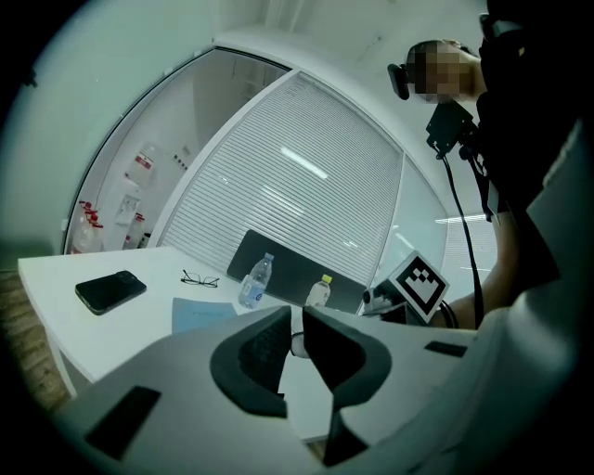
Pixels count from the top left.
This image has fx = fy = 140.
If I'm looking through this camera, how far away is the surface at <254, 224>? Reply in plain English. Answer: The estimated depth of the surface at <254, 224> from the camera is 67.3 centimeters.
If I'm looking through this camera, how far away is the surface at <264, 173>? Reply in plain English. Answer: The estimated depth of the surface at <264, 173> from the camera is 69.5 centimeters.
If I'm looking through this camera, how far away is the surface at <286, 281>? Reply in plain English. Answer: The estimated depth of the surface at <286, 281> from the camera is 64.8 centimeters.
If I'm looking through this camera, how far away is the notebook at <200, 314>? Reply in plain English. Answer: The estimated depth of the notebook at <200, 314> from the camera is 24.9 centimeters.
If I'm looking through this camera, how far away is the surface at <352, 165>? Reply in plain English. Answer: The estimated depth of the surface at <352, 165> from the camera is 86.1 centimeters.
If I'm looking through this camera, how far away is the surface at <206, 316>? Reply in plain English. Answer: The estimated depth of the surface at <206, 316> from the camera is 25.3 centimeters.
